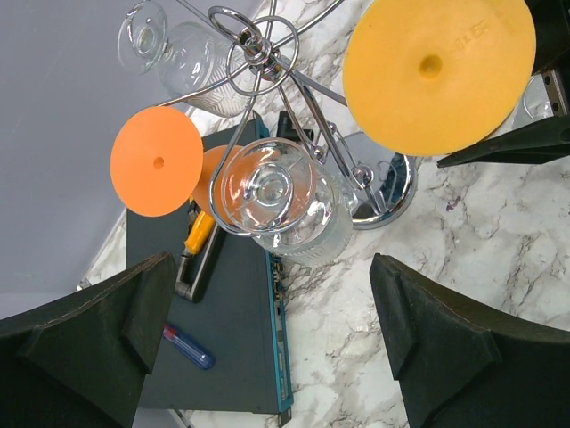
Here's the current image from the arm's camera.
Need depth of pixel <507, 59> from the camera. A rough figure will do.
roughly 14cm
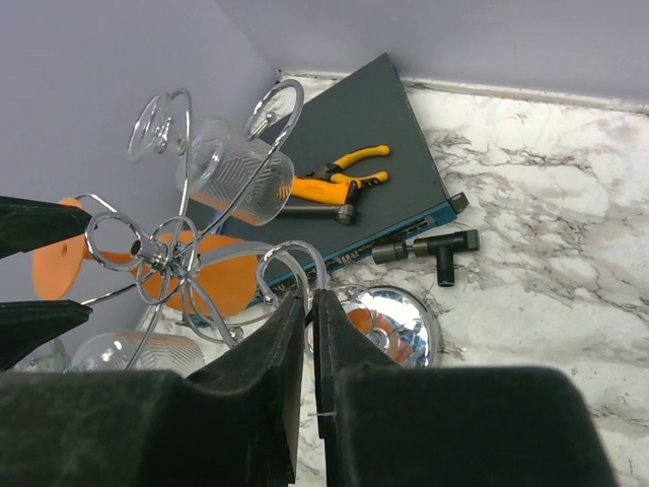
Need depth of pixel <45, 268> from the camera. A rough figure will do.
roughly 29cm
